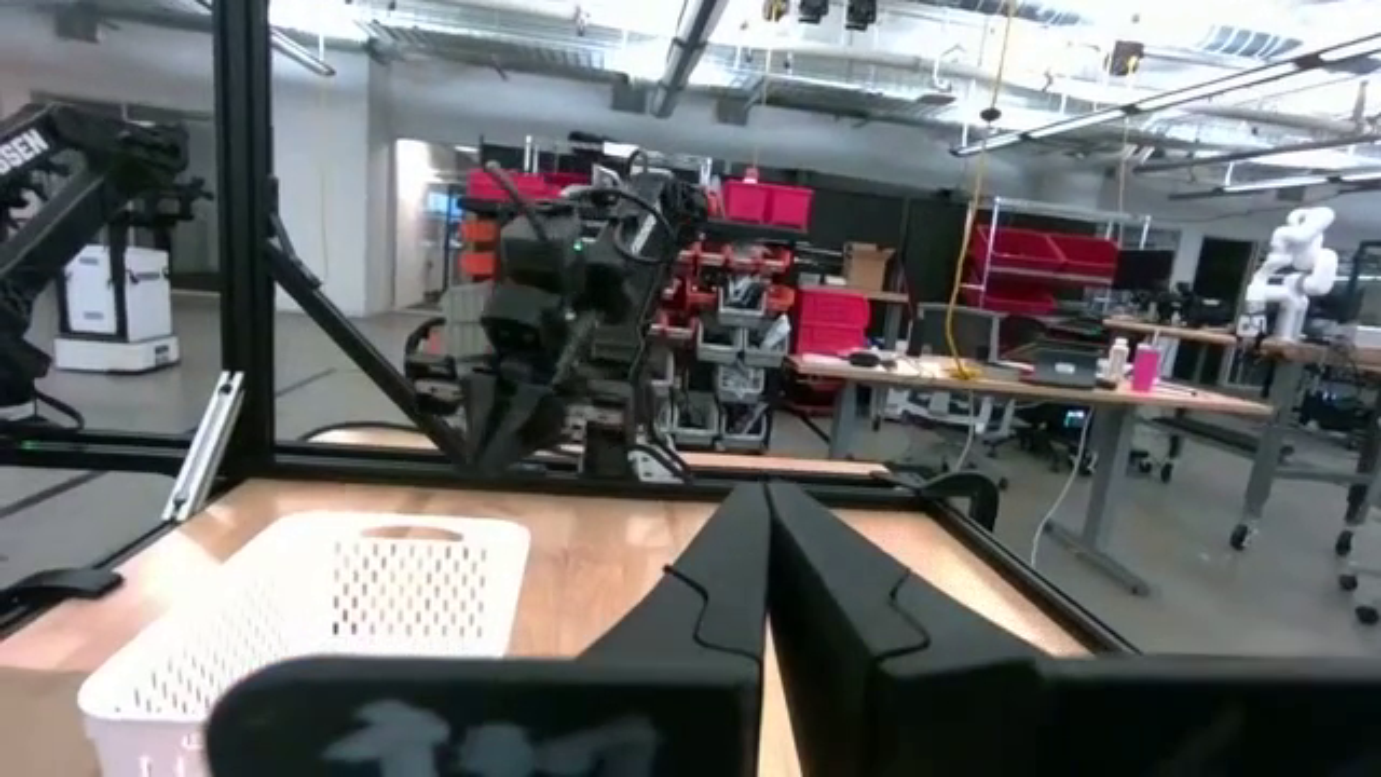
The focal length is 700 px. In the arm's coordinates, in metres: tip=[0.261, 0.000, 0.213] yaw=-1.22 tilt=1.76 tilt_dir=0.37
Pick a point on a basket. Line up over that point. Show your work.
Basket: at (352, 583)
Going straight down, the gripper lands: below the image
Offset right in the image ~ -0.202 m
Offset up in the image ~ 0.291 m
Image right, in the arm's axes = (cos(yaw), sin(yaw)) = (cos(-1.22), sin(-1.22)) = (0.344, -0.939)
Image up, in the arm's axes = (-sin(yaw), cos(yaw)) = (0.939, 0.344)
Move = offset right * image right + offset up * image up = -0.202 * (0.344, -0.939) + 0.291 * (0.939, 0.344) = (0.204, 0.290) m
Goal = tip + move = (0.261, 0.000) + (0.204, 0.290) = (0.465, 0.290) m
Distance to move = sqrt(0.204**2 + 0.290**2) = 0.355 m
Already lined up (within 0.02 m)? 0.355 >= 0.02, so no
